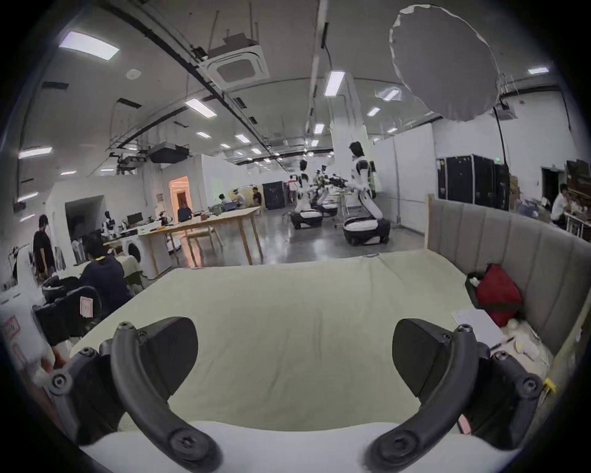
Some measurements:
1. From where the camera is, is the point at [206, 220] the more distant one compared to the point at [275, 305]? Write 1 for yes and 0 for no.
1
2. Estimate the distance from the camera to the point at [308, 234]. Use feet. Roughly is fine.
About 11 ft.
3. Is the point at [417, 181] further back in the scene than the point at [189, 202]? Write 1 for yes and 0 for no.
0
